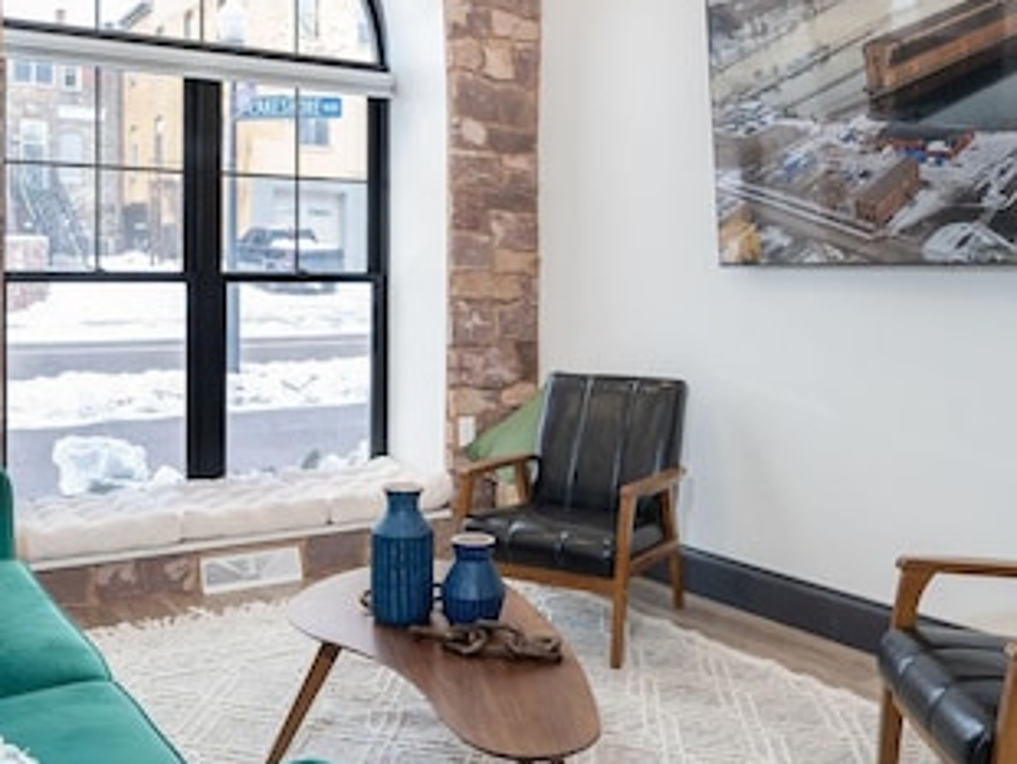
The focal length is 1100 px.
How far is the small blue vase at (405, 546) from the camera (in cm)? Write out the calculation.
Opposite edges: (405, 481), (400, 630)
True span ~ 31.8 cm
Span in pixels = sqrt((405 - 400)**2 + (630 - 481)**2) = 149 px
Depth = focal length * true span / span in pixels = 1100 * 31.8 / 149 = 234.8 cm
